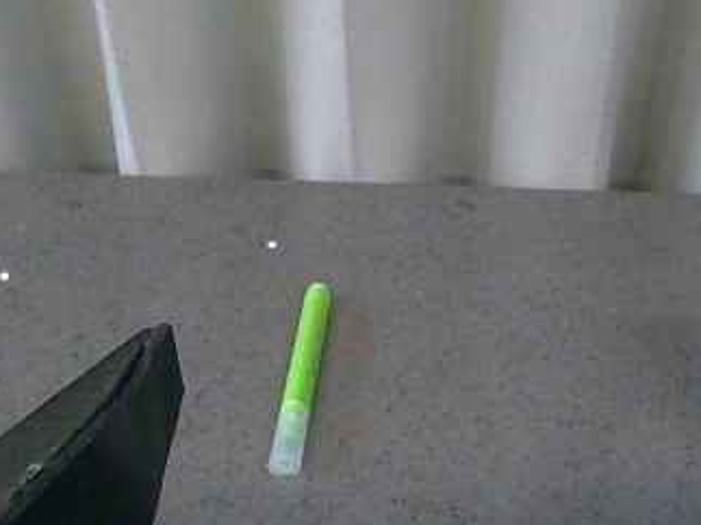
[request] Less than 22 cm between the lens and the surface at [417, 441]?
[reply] No.
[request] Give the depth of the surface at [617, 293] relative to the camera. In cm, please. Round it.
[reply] Roughly 54 cm from the viewpoint.
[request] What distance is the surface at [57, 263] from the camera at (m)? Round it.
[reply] Roughly 0.58 m from the viewpoint.
